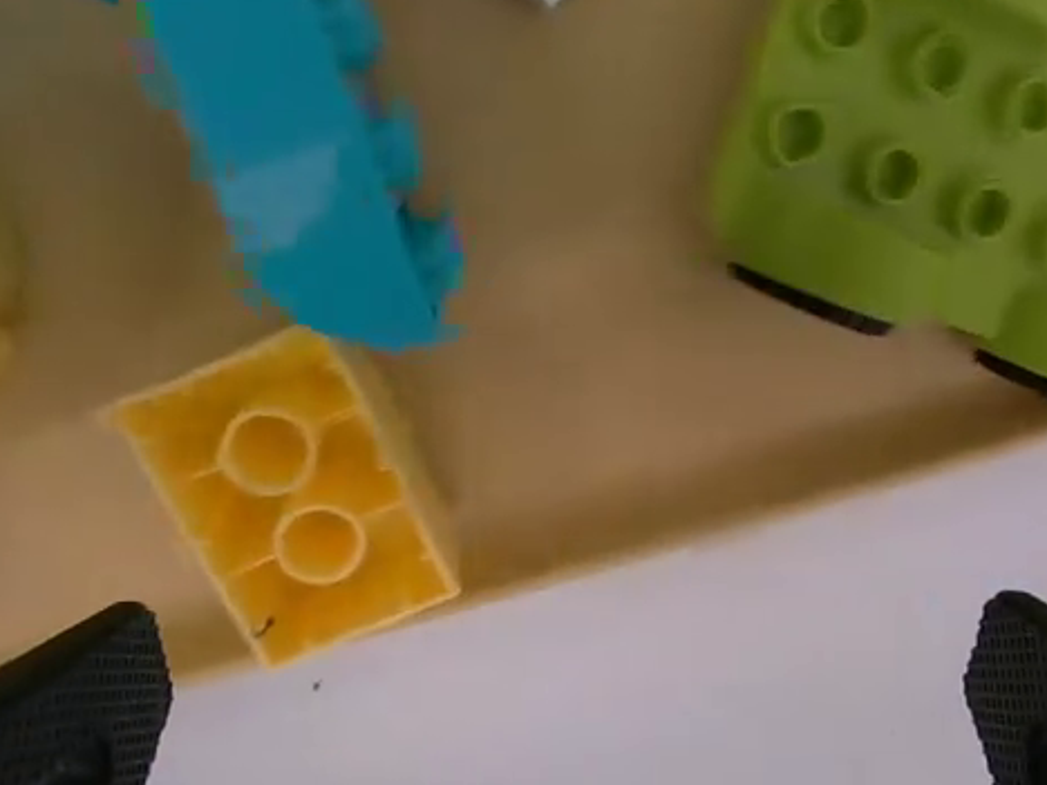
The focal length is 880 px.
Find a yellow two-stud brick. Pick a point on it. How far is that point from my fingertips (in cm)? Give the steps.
Where the fingertips would meet: pixel (571, 649), depth: about 9.5 cm
Yellow two-stud brick: pixel (300, 490), depth: about 13.1 cm
Ahead = object depth - fingertip depth = 13.1 - 9.5 = 3.6 cm
Right of the fingertips: about -4.0 cm
Down from the fingertips: about -1.1 cm
Straight-line distance = sqrt(ahead^2 + right^2 + down^2) = sqrt(3.6^2 + (-4.0)^2 + (-1.1)^2) = 5.5 cm
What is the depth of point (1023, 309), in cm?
13.6
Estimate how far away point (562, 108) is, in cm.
13.9
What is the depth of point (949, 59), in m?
0.123
